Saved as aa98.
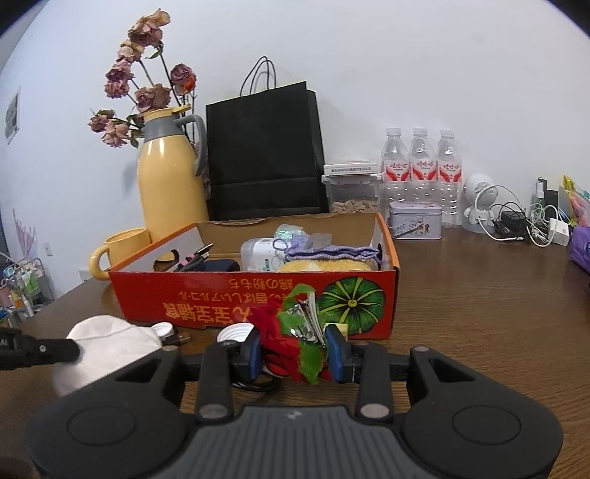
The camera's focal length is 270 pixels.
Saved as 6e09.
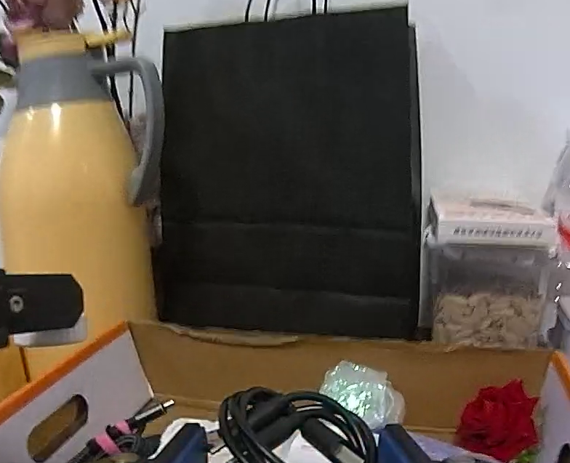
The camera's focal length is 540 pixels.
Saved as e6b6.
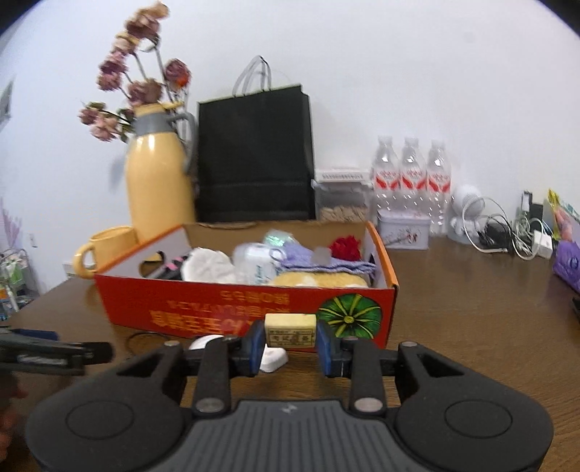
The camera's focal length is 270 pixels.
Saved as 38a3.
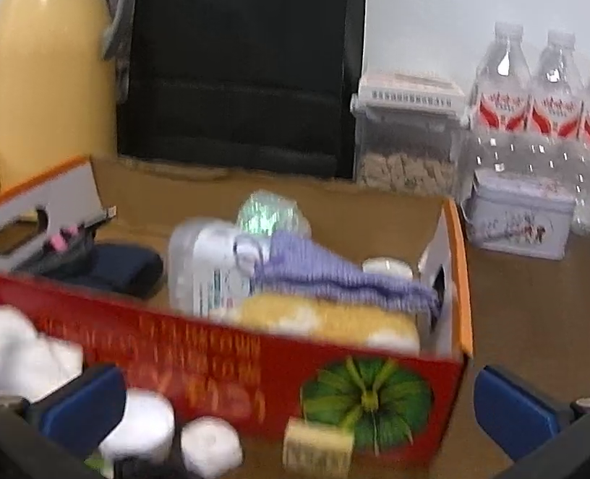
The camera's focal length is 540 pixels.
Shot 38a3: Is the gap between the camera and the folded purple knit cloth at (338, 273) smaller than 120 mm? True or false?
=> False.
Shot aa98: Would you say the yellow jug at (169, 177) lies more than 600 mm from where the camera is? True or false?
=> False.
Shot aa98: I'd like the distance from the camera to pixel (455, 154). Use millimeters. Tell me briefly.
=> Close to 497 mm.
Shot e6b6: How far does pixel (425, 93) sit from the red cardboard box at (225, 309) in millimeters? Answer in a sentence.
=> The distance is about 628 mm.
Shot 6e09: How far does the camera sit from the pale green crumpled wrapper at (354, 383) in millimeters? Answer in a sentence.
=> The camera is 326 mm from the pale green crumpled wrapper at (354, 383).
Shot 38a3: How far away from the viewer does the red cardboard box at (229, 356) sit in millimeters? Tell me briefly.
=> Depth: 236 mm.
